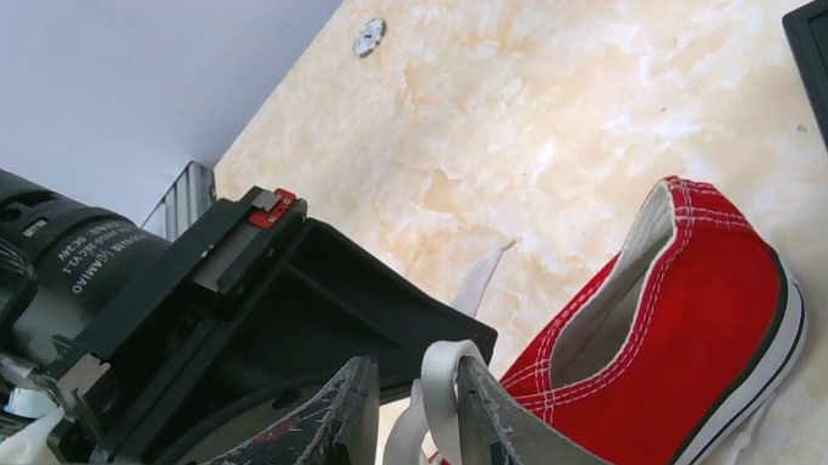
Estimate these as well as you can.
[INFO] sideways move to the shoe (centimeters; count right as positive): 8.2
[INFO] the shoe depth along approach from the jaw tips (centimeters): 1.7
